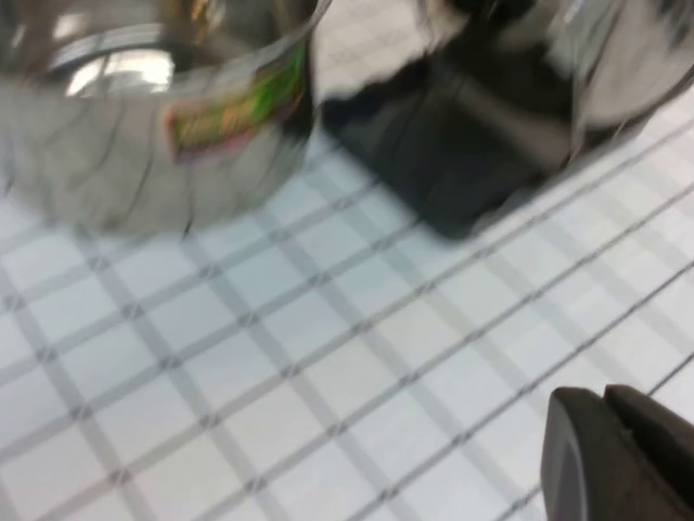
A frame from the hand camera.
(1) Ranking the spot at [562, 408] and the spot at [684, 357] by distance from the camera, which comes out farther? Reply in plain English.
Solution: I'd go with the spot at [684, 357].
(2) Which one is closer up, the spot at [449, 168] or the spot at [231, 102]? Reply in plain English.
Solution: That would be the spot at [231, 102].
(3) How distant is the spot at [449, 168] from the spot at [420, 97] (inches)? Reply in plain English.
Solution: Approximately 2.8 inches.
